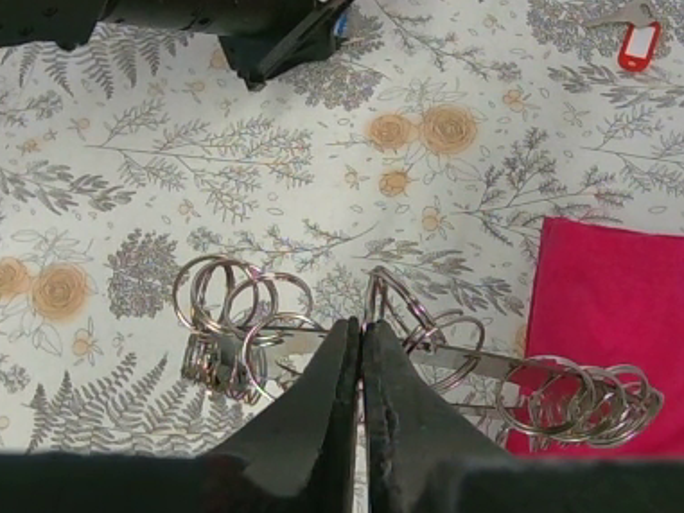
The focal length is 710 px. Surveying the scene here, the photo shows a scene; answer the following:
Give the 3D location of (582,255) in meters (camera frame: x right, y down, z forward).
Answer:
(0.152, -0.001, 0.437)

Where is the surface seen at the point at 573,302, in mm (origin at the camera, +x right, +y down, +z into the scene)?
(143, 28, 428)

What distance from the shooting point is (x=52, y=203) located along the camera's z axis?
0.504 m

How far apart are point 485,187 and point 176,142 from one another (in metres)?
0.222

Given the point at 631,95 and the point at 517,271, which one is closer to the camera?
the point at 517,271

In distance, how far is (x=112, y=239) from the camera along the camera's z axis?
19.32 inches

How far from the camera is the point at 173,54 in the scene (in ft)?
1.745

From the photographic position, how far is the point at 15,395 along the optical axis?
0.464 meters

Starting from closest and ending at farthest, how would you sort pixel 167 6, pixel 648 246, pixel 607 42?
pixel 167 6
pixel 648 246
pixel 607 42

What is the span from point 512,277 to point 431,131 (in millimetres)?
118

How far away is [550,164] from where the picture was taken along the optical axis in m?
0.476

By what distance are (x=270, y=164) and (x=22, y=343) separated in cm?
20.5

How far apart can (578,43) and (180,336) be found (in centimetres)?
34.9

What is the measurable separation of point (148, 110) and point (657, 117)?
0.365 meters

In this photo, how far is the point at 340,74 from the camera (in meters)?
0.513

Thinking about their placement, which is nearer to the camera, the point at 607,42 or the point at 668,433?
the point at 668,433

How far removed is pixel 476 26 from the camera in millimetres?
514

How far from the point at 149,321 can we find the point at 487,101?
0.912 feet

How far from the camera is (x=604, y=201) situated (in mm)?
464

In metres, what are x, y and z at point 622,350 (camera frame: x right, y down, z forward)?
(0.167, 0.056, 0.413)

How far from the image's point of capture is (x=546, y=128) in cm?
48.4

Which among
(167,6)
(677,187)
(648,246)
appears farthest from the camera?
(677,187)
